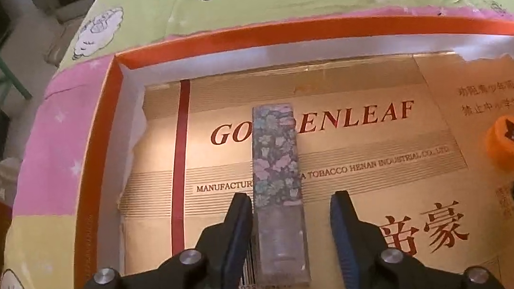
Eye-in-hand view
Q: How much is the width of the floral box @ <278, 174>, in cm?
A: ~1.9 centimeters
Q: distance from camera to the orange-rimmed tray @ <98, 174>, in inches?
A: ~4.5 inches
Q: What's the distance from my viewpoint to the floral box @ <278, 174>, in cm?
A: ~11.5 centimeters
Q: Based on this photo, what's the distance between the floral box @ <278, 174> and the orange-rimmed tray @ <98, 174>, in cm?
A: ~8.7 centimeters
